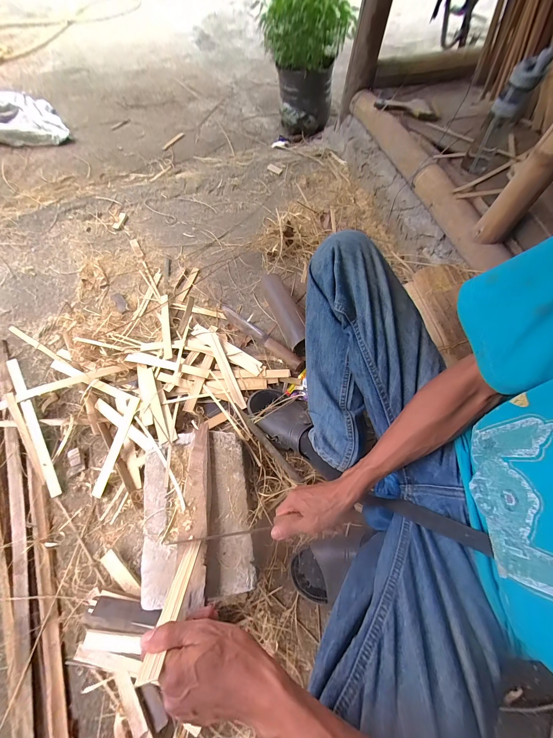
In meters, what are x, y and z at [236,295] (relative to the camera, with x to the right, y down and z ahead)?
(-0.121, -0.225, 0.838)

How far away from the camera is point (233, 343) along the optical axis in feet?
2.508

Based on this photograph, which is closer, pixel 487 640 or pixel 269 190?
pixel 487 640

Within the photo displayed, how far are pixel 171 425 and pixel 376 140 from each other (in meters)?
1.126

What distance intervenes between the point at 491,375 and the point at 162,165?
53.83 inches

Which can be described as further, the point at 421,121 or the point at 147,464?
the point at 421,121

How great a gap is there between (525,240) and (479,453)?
62.5 cm

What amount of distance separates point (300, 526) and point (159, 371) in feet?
1.599

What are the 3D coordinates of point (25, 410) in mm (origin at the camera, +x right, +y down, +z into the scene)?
(-578, 94, 633)

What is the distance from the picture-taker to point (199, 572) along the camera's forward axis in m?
0.453

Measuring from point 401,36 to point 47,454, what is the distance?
88.13 inches

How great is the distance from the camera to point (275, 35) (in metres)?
0.921

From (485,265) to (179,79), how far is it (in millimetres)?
1761

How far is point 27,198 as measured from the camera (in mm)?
1032

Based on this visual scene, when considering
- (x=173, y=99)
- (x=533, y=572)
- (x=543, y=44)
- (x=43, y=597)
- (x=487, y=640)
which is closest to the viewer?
(x=533, y=572)

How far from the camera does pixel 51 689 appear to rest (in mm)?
472

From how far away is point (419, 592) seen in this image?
13.11 inches

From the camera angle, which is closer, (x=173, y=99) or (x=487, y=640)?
(x=487, y=640)

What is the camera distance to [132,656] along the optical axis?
1.547 ft

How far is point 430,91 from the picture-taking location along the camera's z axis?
3.172 ft

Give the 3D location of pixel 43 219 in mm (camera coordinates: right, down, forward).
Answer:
(-802, -513, 944)

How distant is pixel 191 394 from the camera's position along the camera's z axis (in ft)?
2.217

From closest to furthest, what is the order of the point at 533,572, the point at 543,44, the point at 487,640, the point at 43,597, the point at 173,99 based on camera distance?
the point at 533,572 < the point at 487,640 < the point at 43,597 < the point at 543,44 < the point at 173,99
